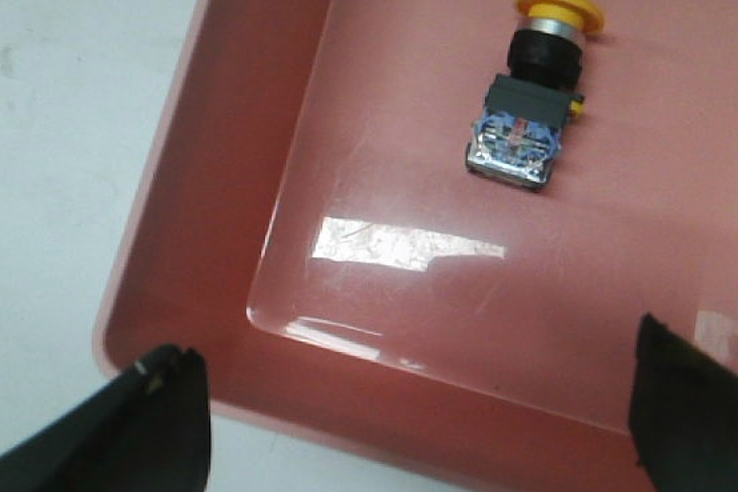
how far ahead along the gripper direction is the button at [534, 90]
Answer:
17.2 cm.
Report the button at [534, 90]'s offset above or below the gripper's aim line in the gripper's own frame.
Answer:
2.2 cm up.
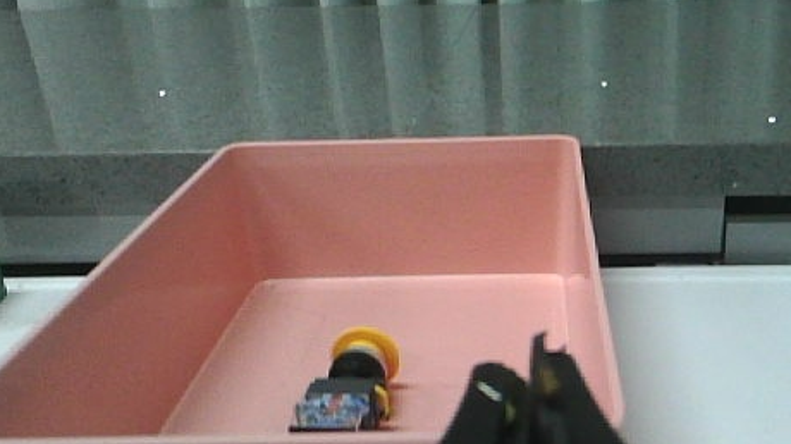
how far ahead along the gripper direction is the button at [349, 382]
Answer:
26.8 cm.
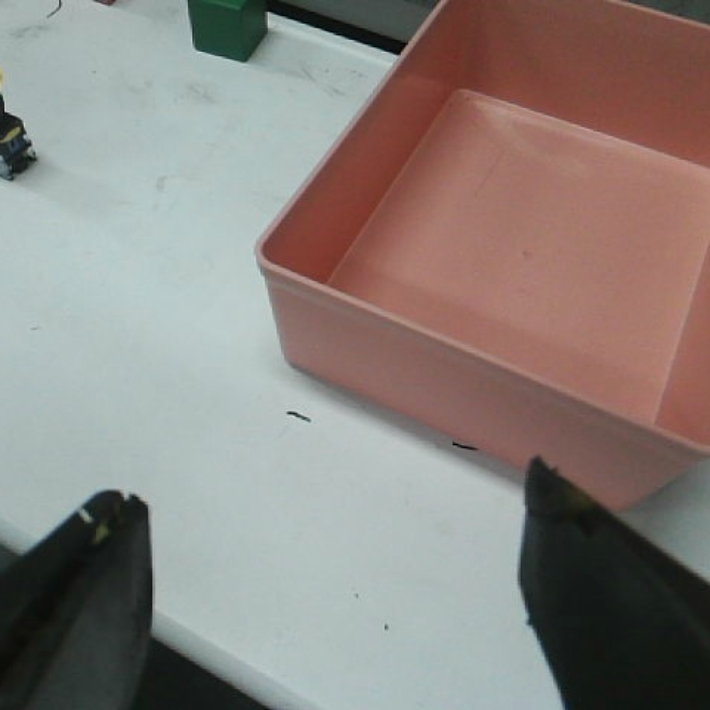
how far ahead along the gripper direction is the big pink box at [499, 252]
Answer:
39.2 cm.
